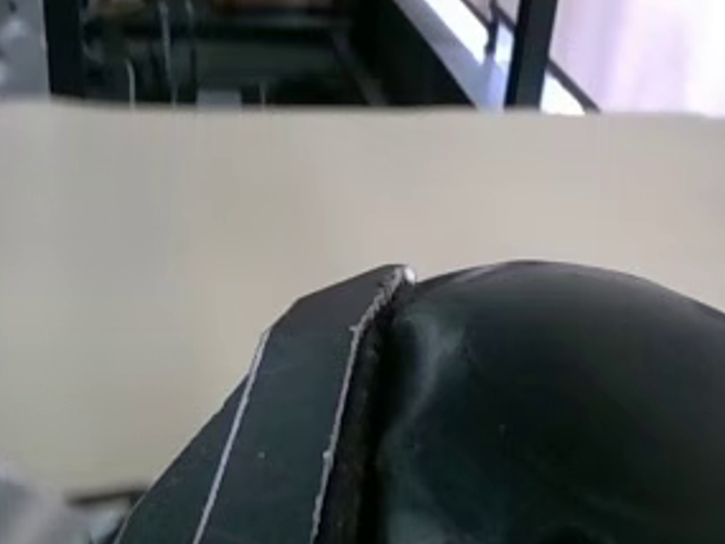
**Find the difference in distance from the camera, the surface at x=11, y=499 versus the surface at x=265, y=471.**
26.2 cm.

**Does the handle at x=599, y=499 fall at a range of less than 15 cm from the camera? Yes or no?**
Yes.

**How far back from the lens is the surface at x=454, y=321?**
7.7 cm.

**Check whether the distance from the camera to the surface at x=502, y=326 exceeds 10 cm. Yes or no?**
No.

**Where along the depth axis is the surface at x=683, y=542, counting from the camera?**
6.2 cm.

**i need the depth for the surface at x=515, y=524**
6.5 cm.

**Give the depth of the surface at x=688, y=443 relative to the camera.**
6.7 cm.

